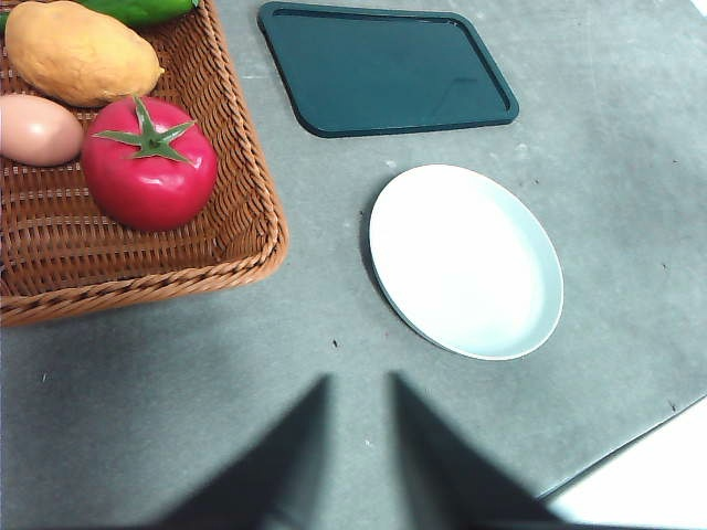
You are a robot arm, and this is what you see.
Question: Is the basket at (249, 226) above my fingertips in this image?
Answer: Yes.

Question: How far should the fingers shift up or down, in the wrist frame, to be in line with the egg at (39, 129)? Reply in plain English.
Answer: That's 4.1 centimetres up, gripper frame.

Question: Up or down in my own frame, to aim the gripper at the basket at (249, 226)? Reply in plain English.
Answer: The gripper should go down.

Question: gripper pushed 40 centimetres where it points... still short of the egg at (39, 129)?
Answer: no

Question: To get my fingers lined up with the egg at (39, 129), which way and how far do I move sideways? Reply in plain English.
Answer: 20.0 centimetres left.

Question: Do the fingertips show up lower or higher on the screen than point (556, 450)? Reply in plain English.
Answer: In the image, the fingertips appear higher than point (556, 450).

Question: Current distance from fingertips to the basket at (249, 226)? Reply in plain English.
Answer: It's 23.1 centimetres.

